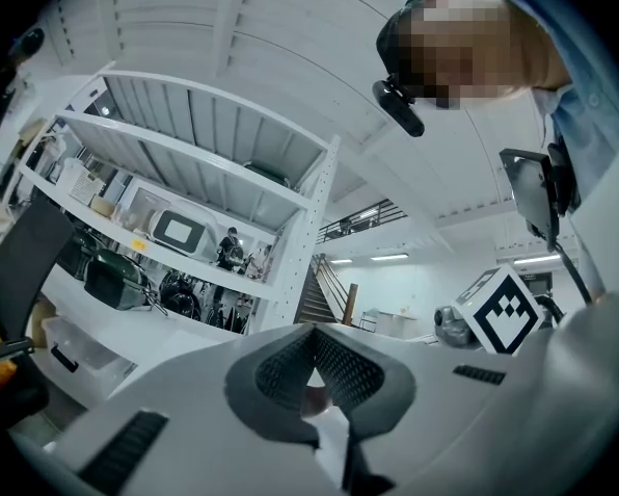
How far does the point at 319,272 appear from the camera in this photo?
525.3cm

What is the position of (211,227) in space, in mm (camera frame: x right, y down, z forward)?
(-460, -98, 666)

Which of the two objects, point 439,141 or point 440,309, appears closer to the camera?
point 440,309

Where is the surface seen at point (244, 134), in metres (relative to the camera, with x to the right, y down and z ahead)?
(-0.425, -0.739, 0.852)

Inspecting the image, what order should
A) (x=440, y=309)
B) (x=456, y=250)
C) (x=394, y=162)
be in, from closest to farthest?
(x=440, y=309)
(x=394, y=162)
(x=456, y=250)

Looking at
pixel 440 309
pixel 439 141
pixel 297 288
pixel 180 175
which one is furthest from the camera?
pixel 439 141

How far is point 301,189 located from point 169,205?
35.10 inches

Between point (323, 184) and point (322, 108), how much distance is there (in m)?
1.377

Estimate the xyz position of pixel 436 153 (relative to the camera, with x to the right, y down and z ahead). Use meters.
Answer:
(1.517, -1.139, 1.390)

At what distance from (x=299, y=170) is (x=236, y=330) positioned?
4.423 feet

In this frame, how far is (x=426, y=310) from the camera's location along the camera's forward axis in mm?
2935

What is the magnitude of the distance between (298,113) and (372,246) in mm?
3826

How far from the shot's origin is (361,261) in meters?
5.171

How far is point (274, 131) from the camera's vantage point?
2.623 ft

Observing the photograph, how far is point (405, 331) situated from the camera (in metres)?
2.993

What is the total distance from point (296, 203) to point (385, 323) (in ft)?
12.995

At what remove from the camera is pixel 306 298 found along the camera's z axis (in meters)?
3.722

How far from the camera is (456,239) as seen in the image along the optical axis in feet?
9.036

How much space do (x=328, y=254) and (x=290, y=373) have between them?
553.4cm

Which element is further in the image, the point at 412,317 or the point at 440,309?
the point at 412,317

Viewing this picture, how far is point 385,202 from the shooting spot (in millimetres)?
3907

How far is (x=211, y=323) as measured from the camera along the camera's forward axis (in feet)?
3.450

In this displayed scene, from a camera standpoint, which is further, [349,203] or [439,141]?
[349,203]
